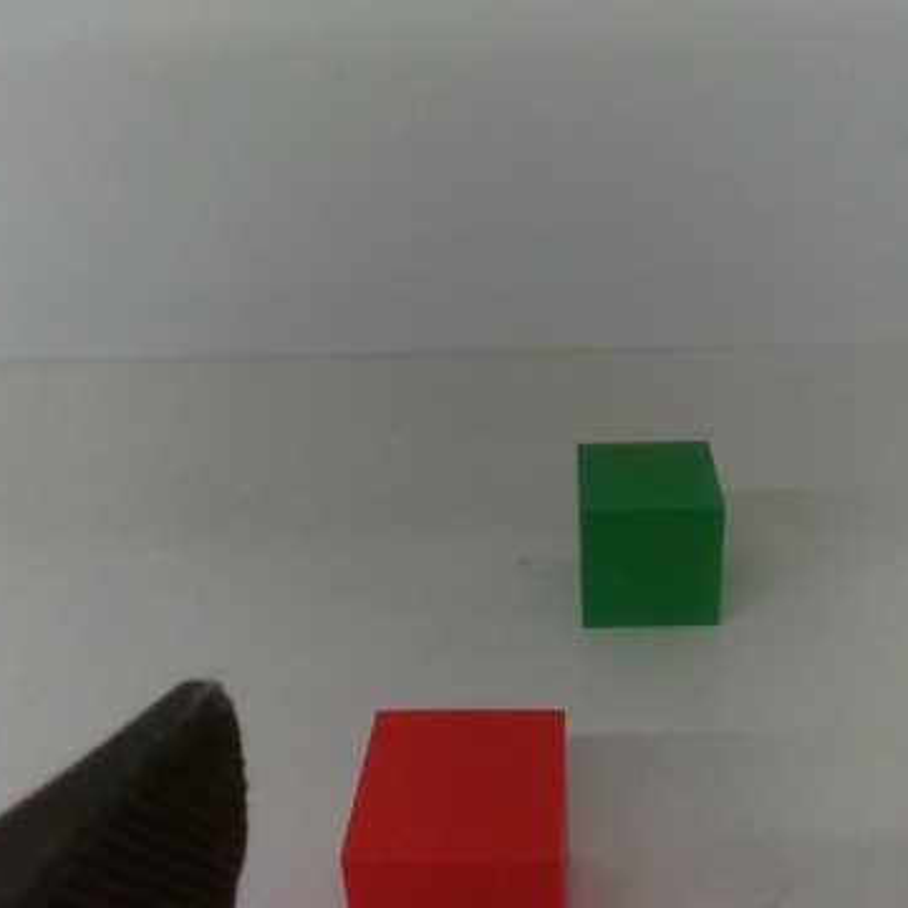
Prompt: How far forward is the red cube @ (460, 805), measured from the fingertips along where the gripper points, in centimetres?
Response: 12.3 centimetres.

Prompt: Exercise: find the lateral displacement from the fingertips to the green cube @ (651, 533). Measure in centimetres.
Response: 3.6 centimetres to the right.

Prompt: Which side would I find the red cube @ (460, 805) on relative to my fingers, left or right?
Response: Left.

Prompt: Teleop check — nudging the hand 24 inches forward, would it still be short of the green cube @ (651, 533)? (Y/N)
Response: N.

